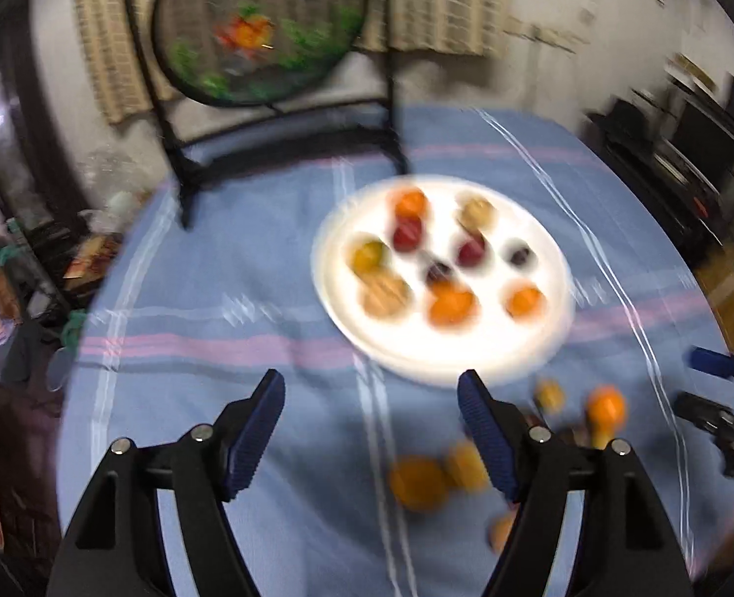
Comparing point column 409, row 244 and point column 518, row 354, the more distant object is point column 409, row 244.
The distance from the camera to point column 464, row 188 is 34 cm.
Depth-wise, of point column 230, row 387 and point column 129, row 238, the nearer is point column 230, row 387.
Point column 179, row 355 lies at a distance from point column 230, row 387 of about 7 cm.
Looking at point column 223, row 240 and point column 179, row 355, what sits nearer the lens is point column 179, row 355.
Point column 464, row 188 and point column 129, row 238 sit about 51 cm from each other.
